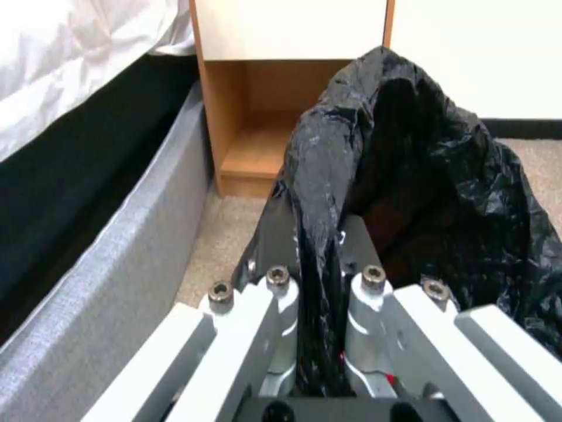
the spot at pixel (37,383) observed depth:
298 mm
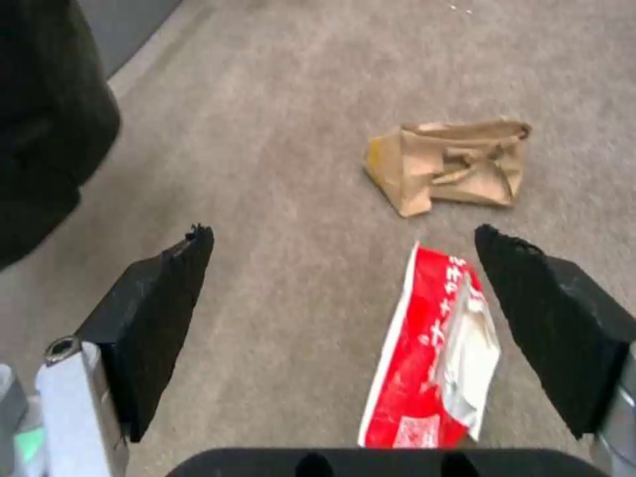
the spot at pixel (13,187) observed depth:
210 mm
